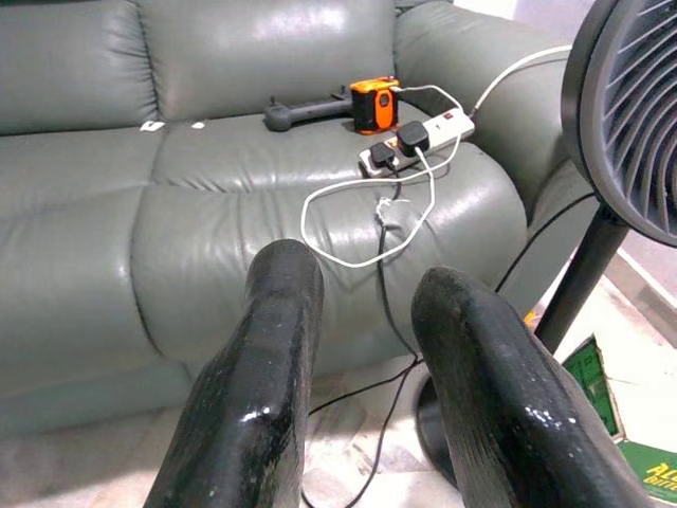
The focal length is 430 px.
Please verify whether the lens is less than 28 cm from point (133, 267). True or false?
False.
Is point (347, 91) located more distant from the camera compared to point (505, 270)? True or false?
True.
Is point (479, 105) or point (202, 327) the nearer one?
Point (202, 327).
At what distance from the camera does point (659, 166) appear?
The depth is 30.7 cm.
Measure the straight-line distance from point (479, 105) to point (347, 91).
It's about 30.8 cm.
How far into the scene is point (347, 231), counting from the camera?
Its depth is about 57.1 cm.
